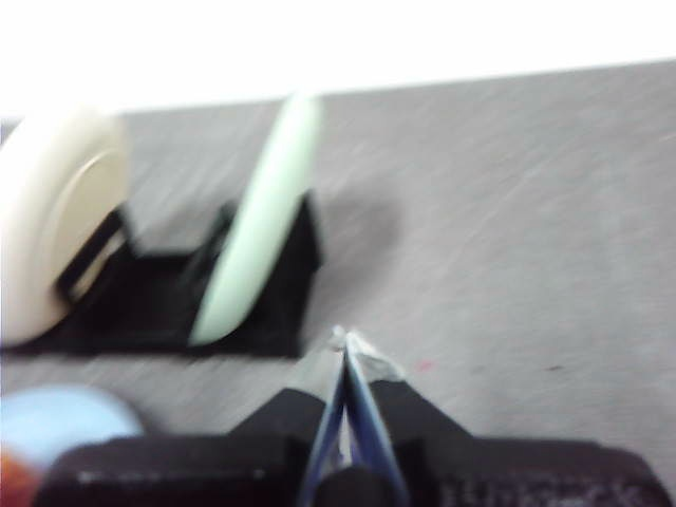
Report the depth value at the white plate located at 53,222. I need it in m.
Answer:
Looks like 0.32 meters.
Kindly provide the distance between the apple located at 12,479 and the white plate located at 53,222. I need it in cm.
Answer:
~16 centimeters
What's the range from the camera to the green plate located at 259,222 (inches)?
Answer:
Somewhere near 10 inches.
